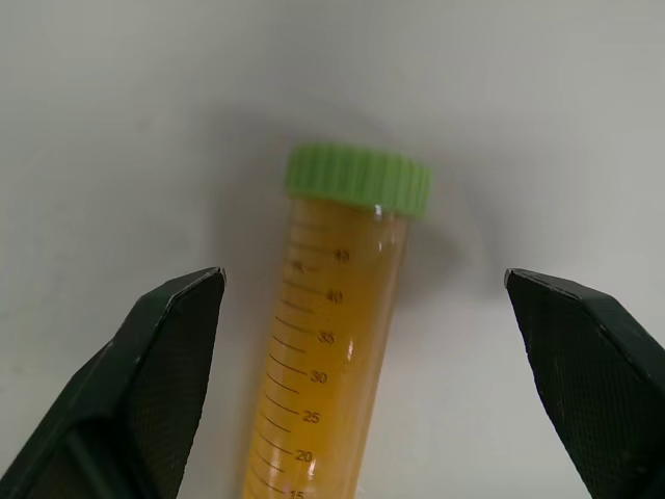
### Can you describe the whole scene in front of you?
A clear graduated tube with a green cap and yellow-orange contents is in view against a plain, pale surface. My two dark gripper fingers are visible on either side, with the tube between them in the view. The bottom of the tube is cut off by the edge of the image.

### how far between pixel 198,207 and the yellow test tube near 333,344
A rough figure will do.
~2 in

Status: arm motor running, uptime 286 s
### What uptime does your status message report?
The status message reports an uptime of 286 seconds.

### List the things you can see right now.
A capped tube, two dark gripper fingers, a pale surface

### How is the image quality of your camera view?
The view is a little soft and the lighting is dim, with soft shadows on the background.

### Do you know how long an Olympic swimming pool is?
An Olympic swimming pool is 50 metres long.

